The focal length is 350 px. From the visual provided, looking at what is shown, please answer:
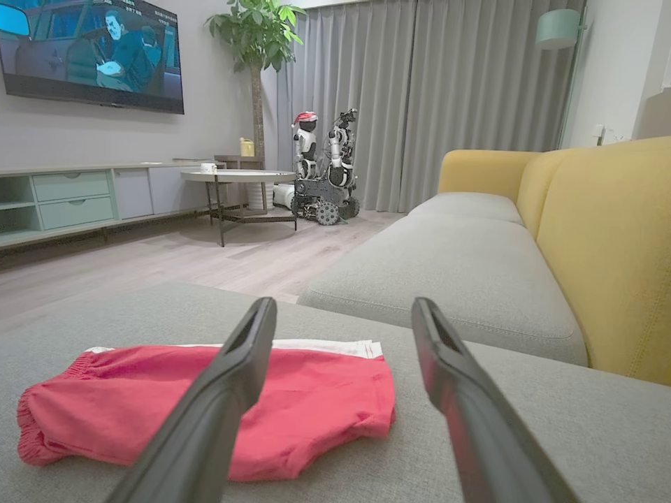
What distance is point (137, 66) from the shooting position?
96.75 inches

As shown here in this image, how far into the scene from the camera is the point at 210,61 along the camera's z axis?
10.148 feet

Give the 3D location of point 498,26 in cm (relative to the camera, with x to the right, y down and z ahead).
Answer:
(142.4, -197.3, 311.4)

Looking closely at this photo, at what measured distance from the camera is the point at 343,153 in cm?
304.6

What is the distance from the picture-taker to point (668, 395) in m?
0.358

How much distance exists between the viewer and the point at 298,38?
349.1 centimetres

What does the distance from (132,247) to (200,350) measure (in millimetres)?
2168

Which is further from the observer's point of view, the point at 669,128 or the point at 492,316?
the point at 669,128

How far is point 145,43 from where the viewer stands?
2.485 m

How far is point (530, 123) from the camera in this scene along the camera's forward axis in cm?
315.4

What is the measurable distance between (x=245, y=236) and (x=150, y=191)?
677 millimetres

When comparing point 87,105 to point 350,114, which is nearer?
point 87,105

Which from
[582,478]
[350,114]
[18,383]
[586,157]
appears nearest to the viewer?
[582,478]

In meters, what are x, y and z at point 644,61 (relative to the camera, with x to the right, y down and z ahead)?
(1.288, -0.796, 1.430)

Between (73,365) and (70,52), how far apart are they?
2.526 meters

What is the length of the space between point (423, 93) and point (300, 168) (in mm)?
1405

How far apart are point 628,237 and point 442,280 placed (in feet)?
1.030

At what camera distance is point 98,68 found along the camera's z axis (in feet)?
7.297

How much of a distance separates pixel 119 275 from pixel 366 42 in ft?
10.429

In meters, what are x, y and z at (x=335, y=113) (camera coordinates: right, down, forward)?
(-0.002, -1.480, 3.849)

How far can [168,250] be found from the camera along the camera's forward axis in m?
2.143

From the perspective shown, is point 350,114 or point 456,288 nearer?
point 456,288

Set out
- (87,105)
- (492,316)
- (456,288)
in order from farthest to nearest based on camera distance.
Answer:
(87,105)
(456,288)
(492,316)
